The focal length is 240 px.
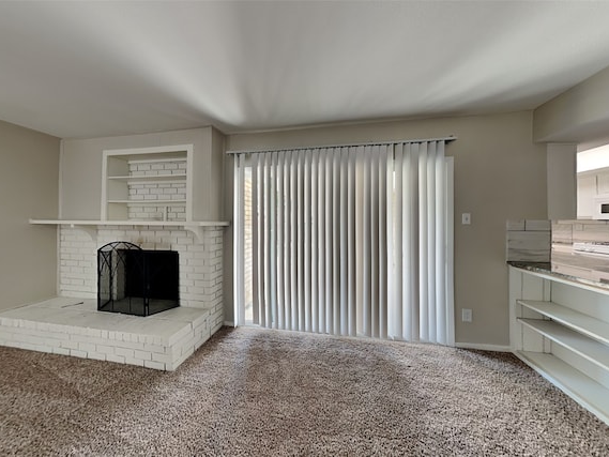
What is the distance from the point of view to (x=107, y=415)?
5.27ft

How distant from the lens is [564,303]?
195 centimetres

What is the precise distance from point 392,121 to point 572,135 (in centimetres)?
147

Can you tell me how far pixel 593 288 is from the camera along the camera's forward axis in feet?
4.83

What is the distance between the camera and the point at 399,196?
2.37m

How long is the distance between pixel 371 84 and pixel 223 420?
8.21ft

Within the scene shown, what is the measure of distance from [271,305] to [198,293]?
2.67 feet

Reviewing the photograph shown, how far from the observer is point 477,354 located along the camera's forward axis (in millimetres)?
2177

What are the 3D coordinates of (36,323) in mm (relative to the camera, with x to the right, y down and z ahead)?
(-2530, 905, 2436)

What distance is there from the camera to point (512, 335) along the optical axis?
7.20ft

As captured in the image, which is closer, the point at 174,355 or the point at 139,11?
the point at 139,11

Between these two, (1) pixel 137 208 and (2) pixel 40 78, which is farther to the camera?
(1) pixel 137 208

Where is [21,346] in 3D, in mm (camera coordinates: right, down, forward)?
(-2735, 1145, 2501)

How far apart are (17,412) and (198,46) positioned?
256cm

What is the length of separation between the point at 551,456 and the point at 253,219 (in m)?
2.74

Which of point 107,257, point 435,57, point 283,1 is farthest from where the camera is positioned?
point 107,257

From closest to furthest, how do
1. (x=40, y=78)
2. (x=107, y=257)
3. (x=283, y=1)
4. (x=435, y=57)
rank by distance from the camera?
(x=283, y=1) < (x=435, y=57) < (x=40, y=78) < (x=107, y=257)

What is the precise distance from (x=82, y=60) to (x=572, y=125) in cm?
345

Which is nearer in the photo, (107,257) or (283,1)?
(283,1)

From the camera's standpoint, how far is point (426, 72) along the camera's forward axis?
5.34 ft

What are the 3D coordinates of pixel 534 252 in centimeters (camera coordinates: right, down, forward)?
(216, 22, 218)

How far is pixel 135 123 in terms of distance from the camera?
8.59ft

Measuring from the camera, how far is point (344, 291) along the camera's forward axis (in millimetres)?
2495
